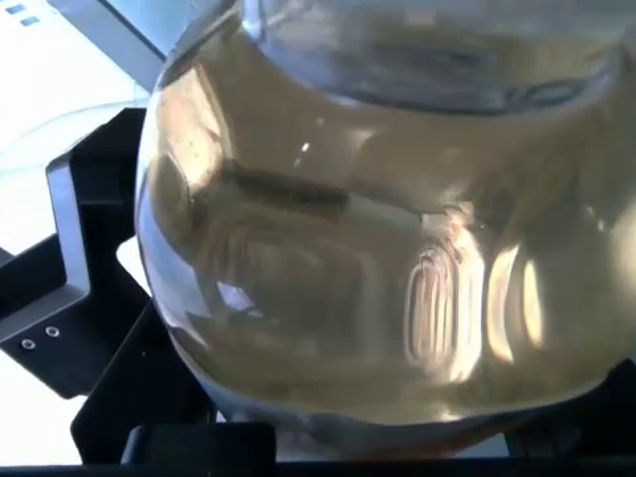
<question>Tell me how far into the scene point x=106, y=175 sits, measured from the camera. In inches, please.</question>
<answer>Looks like 8.0 in.</answer>
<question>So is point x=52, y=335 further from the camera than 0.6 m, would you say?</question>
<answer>no</answer>
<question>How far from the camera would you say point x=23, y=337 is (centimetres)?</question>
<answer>Estimated at 25.0 cm.</answer>
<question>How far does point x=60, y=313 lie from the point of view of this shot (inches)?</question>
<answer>I'd estimate 9.5 in.</answer>
